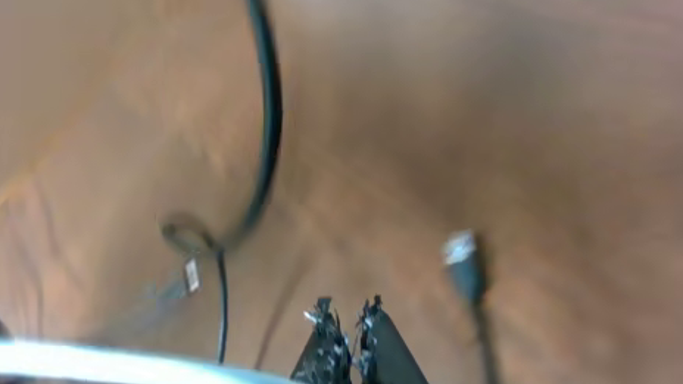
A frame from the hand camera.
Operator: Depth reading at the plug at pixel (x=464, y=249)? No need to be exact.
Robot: 26 centimeters.
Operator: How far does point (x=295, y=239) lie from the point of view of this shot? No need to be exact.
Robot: 34 centimeters.
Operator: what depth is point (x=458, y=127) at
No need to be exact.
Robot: 31 centimeters.
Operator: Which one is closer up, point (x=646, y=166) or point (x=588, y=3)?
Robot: Point (x=646, y=166).
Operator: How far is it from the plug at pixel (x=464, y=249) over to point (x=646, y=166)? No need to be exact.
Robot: 10 centimeters.
